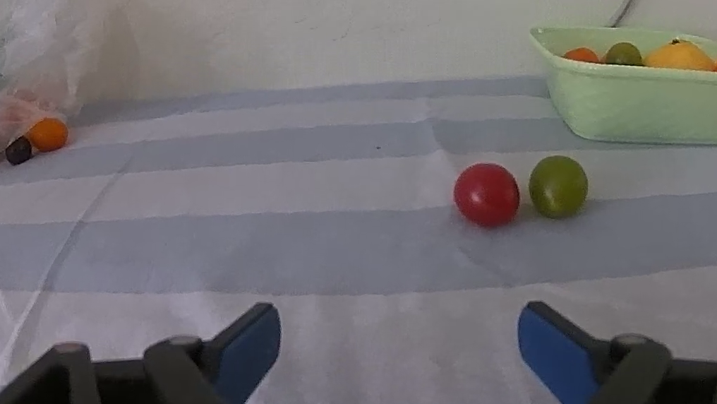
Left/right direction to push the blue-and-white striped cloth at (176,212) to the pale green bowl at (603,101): right.
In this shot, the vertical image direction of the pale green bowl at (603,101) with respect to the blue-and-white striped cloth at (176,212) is up.
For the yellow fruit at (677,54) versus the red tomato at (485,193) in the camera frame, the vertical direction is up.
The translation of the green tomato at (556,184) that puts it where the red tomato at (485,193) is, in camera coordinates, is 3 centimetres left, 0 centimetres down and 0 centimetres back.
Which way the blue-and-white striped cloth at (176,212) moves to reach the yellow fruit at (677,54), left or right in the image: right.
